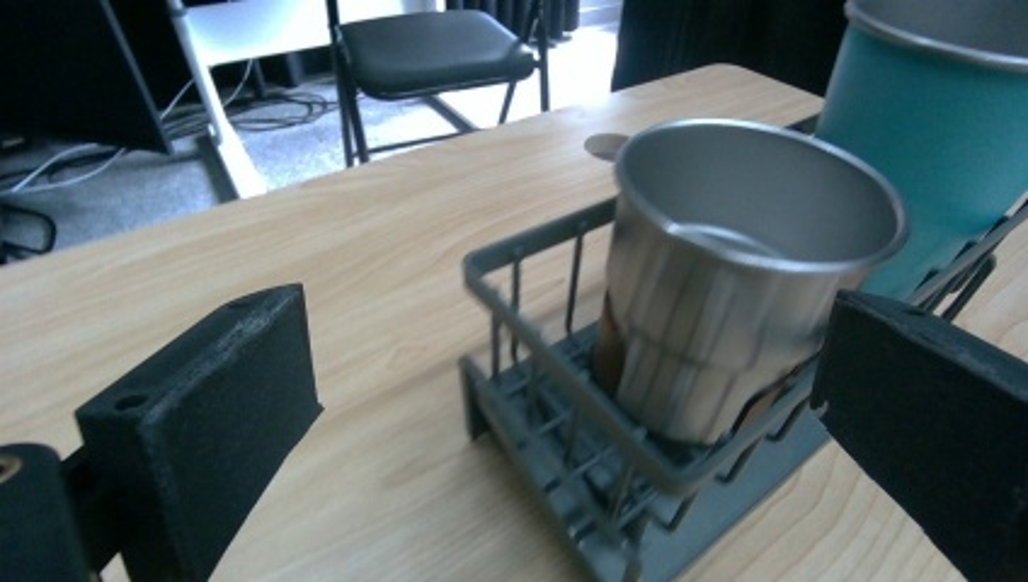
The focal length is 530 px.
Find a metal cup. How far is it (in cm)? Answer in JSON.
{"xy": [757, 221], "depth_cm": 18.6}
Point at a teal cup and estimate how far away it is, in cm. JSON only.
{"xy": [927, 98], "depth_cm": 16.1}
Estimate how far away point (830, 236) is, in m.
0.17
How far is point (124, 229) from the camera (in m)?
1.34
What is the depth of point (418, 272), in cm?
31.4
